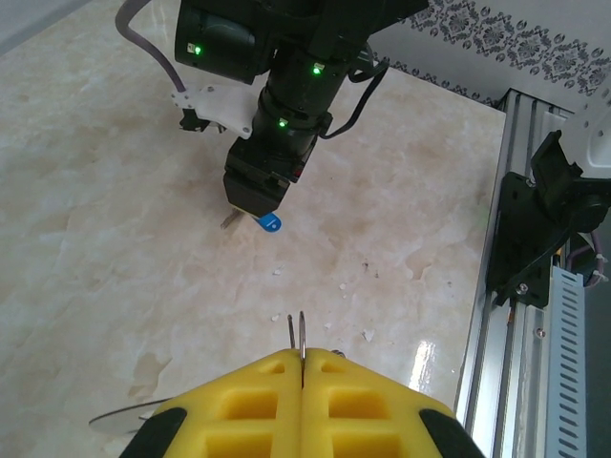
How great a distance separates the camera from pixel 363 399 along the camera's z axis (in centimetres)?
7.3

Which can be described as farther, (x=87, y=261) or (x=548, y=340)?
(x=548, y=340)

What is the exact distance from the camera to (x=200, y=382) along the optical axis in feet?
1.122

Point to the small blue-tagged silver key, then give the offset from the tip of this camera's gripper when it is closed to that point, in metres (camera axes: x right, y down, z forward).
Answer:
(269,223), offset (-0.035, -0.044, 0.343)

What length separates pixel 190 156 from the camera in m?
0.477

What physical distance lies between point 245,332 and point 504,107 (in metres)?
0.587

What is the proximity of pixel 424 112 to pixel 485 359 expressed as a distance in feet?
1.244

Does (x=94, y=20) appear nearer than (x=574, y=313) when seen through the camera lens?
No

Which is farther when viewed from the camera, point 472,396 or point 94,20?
point 94,20

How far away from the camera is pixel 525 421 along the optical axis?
0.364 meters

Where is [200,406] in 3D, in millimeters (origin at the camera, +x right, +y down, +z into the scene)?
(-17, 31, 65)

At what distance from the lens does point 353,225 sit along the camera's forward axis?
457 millimetres

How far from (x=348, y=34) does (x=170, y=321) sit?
0.295 m

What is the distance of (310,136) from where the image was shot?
1.029 ft

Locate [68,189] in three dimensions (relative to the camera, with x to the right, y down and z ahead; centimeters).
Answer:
(-26.4, -4.9, 42.6)

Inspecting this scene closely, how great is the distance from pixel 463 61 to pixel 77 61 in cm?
62.3

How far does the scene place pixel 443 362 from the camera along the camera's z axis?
0.384 m

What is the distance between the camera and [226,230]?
42.8cm
